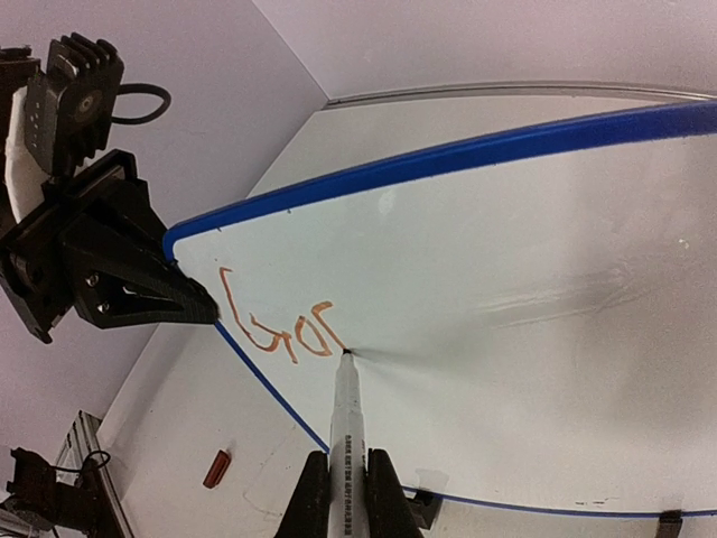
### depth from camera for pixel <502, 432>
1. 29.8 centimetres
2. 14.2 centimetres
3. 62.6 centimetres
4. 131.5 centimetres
2. 14.2 centimetres

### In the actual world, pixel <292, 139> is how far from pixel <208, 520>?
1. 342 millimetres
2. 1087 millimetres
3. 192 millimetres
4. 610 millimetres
4. 610 millimetres

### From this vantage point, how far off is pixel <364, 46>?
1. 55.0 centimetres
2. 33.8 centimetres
1. 55.0 centimetres

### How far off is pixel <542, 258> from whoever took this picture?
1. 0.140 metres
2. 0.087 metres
2. 0.087 metres

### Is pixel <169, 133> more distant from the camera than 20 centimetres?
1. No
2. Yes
2. Yes

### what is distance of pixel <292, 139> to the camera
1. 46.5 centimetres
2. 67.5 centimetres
2. 67.5 centimetres

